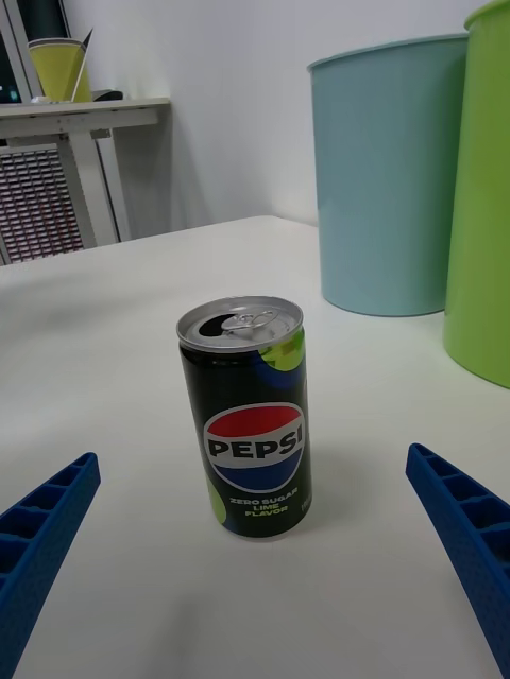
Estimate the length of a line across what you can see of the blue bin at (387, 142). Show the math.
True size ≈ 21.7 cm
Edge pixels: (387, 45), (402, 316)
Size in pixels = √((402 − 387)² + (316 − 45)²) = 271 px
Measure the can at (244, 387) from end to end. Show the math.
True size ≈ 11.0 cm
Edge pixels: (237, 297), (258, 537)
Size in pixels = √((258 − 237)² + (537 − 297)²) = 241 px
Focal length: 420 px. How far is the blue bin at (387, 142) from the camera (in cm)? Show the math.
Distance from the camera = focal length × true size ÷ size in pixels = 420 × 21.7 ÷ 271 = 33.6 cm
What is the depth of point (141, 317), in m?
0.461
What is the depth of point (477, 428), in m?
0.247
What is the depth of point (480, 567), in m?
0.091
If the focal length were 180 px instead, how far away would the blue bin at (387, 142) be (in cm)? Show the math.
Distance from the camera = focal length × true size ÷ size in pixels = 180 × 21.7 ÷ 271 = 14.4 cm
